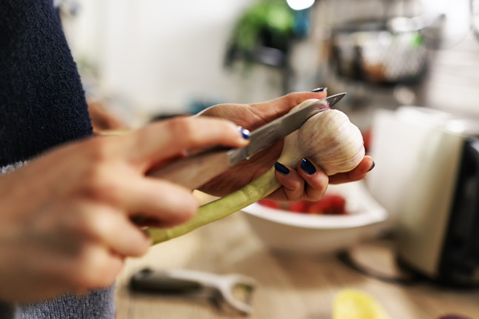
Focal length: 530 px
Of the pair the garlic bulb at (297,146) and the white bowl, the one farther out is the white bowl.
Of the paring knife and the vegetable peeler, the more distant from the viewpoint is the vegetable peeler.
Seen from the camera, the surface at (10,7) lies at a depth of 42.6 cm.
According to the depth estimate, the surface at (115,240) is 32.4 cm from the camera.
